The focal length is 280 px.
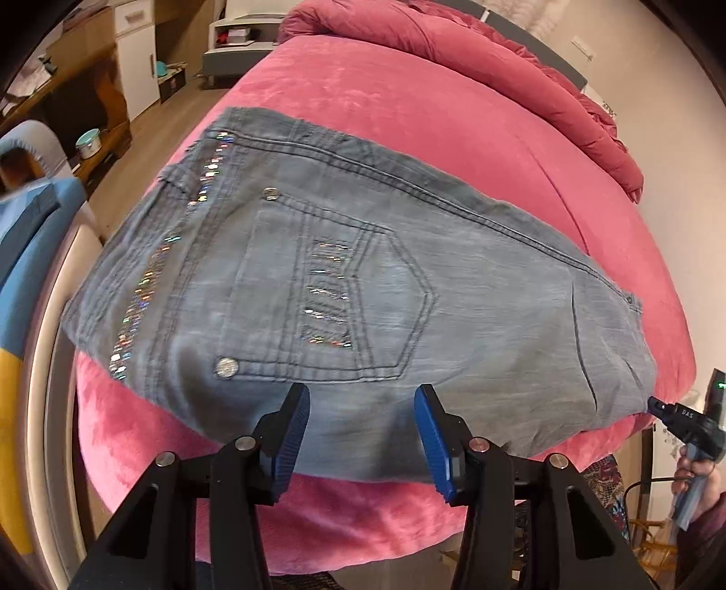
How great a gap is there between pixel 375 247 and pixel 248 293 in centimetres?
9.4

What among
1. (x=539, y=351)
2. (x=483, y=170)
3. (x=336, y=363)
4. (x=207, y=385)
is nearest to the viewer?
(x=207, y=385)

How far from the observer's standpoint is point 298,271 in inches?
6.76

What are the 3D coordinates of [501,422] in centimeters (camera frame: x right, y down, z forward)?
(9.8, 7.4, 16.6)

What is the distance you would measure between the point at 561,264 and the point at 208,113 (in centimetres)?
48.1

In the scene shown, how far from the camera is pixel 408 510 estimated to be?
146mm

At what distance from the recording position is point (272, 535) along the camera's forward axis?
11.6 cm

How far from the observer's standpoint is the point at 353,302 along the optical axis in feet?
0.567

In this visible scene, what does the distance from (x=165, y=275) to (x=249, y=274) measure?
5.6 cm

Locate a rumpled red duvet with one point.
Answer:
[477, 50]

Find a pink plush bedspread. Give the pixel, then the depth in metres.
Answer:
[454,136], 0.329 metres

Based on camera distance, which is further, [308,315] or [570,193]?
[570,193]

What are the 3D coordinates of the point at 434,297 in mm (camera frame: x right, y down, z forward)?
(52, -12, 189)

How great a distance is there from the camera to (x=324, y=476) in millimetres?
135

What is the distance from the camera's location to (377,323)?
172 mm

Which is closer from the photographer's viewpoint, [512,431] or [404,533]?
[404,533]

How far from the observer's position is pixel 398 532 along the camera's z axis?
14.0cm

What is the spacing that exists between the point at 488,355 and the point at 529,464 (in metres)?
0.123

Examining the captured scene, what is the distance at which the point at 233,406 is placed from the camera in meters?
0.130
